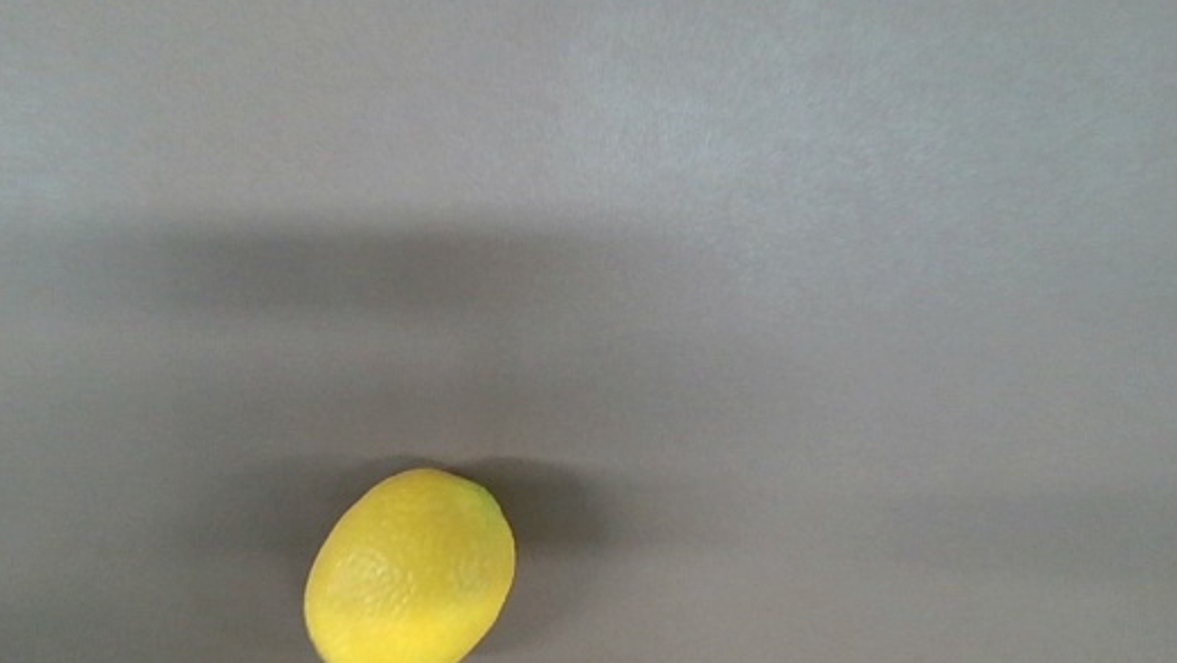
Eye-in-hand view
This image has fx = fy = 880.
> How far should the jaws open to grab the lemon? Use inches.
2.8 inches
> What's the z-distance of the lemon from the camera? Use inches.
10.0 inches
